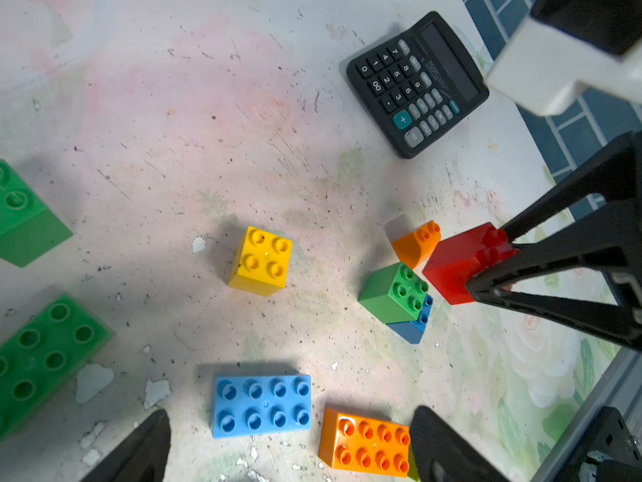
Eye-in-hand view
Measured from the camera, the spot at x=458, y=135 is 383 mm away.
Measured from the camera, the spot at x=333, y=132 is 282 mm away.
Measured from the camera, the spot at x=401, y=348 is 244 mm away.
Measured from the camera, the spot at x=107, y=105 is 187 mm away.
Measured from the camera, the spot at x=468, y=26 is 485 mm away.
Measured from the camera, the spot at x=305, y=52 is 297 mm away.
